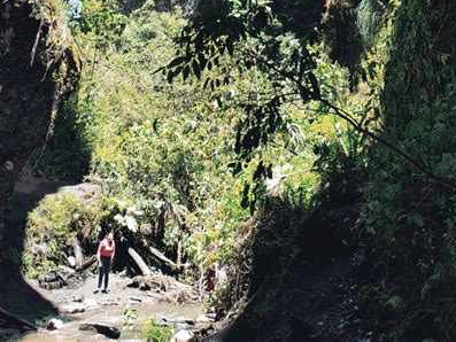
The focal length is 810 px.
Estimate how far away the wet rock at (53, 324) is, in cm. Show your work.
Opposite edges: (46, 325), (63, 325)
True size ≈ 26.8 cm
Size in the image = 63 − 46 = 17 px
Depth = focal length × true size / size in the image = 810 × 26.8 / 17 = 1276.9 cm
